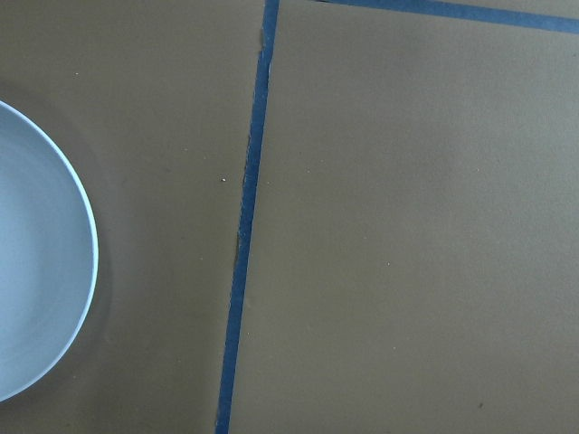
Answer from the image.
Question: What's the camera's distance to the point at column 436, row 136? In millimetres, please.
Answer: The point at column 436, row 136 sits about 302mm away.

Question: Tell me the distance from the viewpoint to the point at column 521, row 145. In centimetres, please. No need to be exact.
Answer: Roughly 30cm.

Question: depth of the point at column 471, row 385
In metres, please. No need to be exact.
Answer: 0.31m.

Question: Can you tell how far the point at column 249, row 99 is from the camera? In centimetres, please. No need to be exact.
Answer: 30cm.

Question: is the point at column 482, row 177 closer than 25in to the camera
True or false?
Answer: True.

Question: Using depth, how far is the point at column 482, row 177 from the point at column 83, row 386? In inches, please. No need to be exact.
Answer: Looks like 13in.

